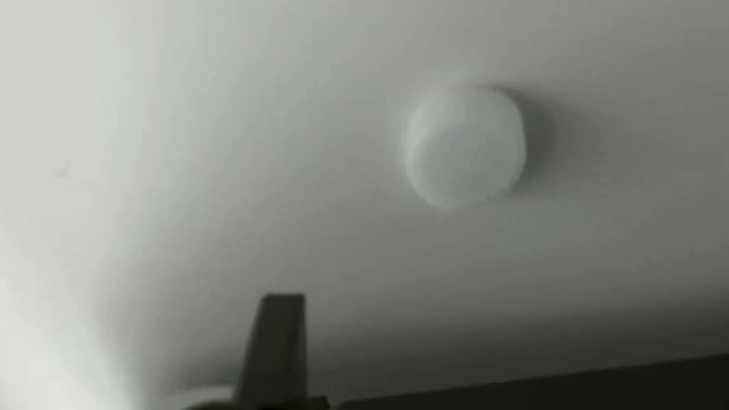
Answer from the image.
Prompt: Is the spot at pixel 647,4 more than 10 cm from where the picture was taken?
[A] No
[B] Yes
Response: B

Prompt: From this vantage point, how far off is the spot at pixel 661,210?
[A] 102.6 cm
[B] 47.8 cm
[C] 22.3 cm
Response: C

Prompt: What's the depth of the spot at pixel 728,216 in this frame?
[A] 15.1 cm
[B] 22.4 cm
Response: B

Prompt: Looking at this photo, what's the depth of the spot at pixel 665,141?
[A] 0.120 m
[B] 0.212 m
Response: B

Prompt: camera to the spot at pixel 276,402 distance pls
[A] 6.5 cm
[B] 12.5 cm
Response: B

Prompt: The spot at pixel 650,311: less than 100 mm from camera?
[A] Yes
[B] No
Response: B

